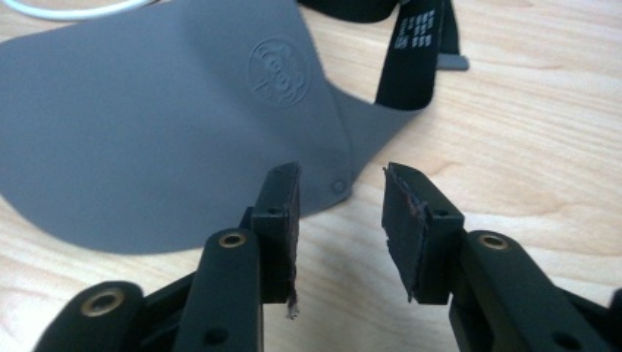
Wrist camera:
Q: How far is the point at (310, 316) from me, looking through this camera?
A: ~122 mm.
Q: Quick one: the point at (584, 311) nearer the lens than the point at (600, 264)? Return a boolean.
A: True
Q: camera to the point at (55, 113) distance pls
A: ~123 mm.
